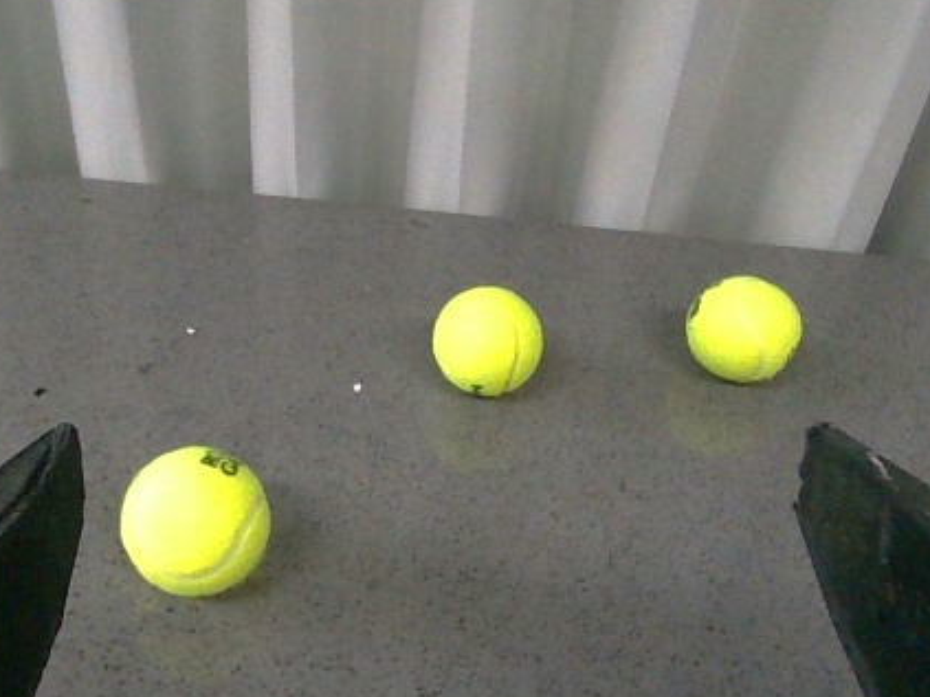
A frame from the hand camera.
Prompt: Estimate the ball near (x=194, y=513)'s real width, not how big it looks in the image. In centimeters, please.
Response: 6.5 centimeters

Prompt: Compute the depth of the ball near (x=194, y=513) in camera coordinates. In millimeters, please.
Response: 375 millimeters

